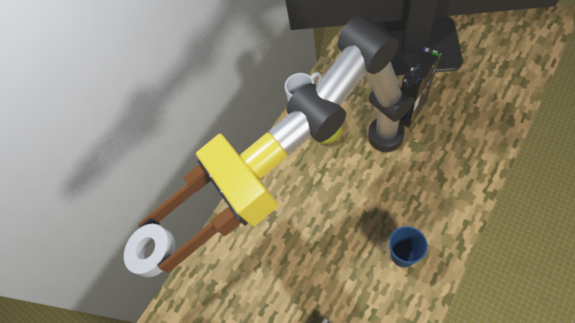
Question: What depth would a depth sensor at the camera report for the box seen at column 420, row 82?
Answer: approx. 80.7 cm

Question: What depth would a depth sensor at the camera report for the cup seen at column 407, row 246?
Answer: approx. 83.3 cm

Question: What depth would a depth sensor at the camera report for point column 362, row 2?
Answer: approx. 91.6 cm

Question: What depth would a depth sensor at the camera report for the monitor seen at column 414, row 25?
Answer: approx. 94.0 cm

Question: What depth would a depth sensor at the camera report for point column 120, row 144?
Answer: approx. 102.9 cm

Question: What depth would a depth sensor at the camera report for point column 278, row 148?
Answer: approx. 57.8 cm

